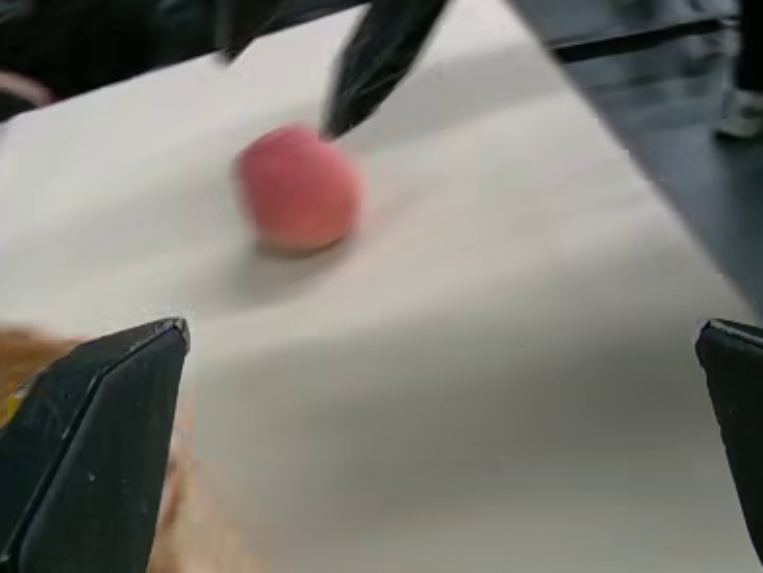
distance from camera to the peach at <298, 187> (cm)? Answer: Around 36.8 cm.
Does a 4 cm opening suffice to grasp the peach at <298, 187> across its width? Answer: No.
